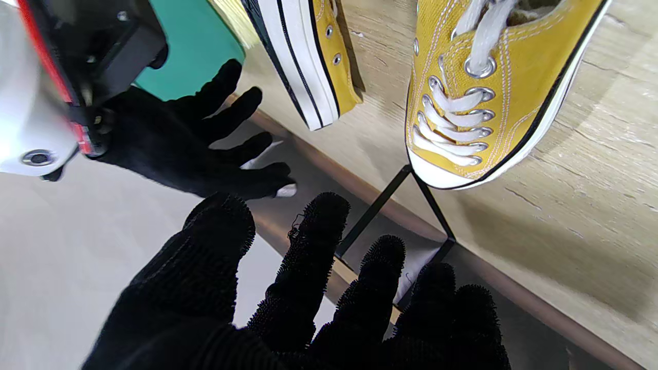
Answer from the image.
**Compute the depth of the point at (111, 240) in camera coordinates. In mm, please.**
607mm

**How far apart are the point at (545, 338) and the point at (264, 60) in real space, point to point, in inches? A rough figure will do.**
23in

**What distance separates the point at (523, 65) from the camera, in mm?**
104mm

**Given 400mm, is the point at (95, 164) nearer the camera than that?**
no

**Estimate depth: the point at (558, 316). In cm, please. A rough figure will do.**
39cm

